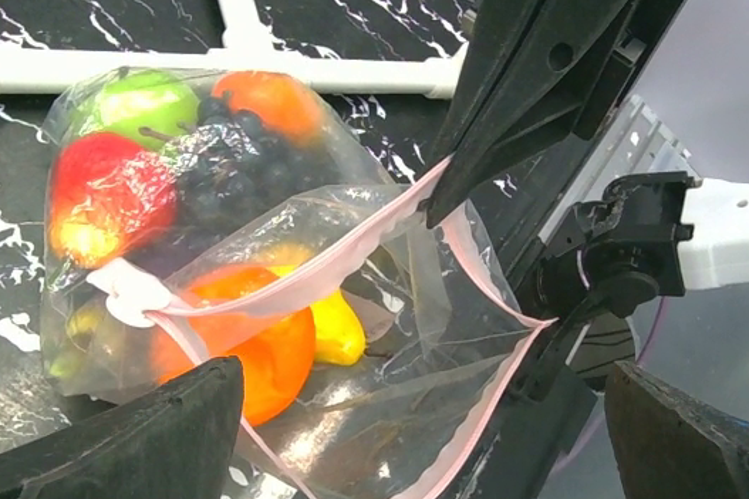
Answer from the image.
If the gripper closed right now aiming at the red fruit at pixel (112, 178), on which side of the gripper, from the camera's view, would the red fruit at pixel (112, 178) be left behind, left or right?
Answer: Left.
Which half of the photo should I crop off to remove the part of the bag at pixel (243, 245), left or right?
Answer: Left.
